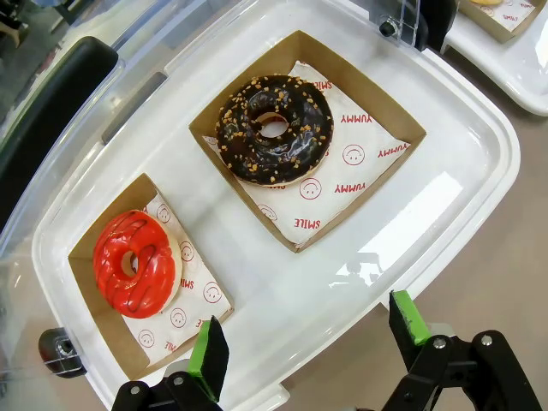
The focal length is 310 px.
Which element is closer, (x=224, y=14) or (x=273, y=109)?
(x=273, y=109)

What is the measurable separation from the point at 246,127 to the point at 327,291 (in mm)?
139

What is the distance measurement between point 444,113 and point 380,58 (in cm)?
7.2

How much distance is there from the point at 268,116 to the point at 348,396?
23.7 centimetres

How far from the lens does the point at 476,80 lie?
22.5 cm

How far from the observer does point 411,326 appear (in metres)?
0.098

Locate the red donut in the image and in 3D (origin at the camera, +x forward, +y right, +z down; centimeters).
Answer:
(134,263), at (24.8, -12.0, 4.6)

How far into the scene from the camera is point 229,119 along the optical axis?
0.232m

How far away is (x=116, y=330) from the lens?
0.825ft

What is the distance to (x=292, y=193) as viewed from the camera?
0.786 feet

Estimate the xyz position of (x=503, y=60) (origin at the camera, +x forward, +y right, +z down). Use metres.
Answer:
(0.210, 0.218, -0.141)

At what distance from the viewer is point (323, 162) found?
239mm

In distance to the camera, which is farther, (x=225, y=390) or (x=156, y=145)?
(x=156, y=145)

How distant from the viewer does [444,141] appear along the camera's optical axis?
8.61 inches

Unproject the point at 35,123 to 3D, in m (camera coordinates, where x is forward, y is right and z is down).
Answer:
(0.068, -0.069, -0.025)

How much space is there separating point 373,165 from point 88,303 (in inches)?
11.11

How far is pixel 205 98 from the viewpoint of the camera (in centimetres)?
27.7
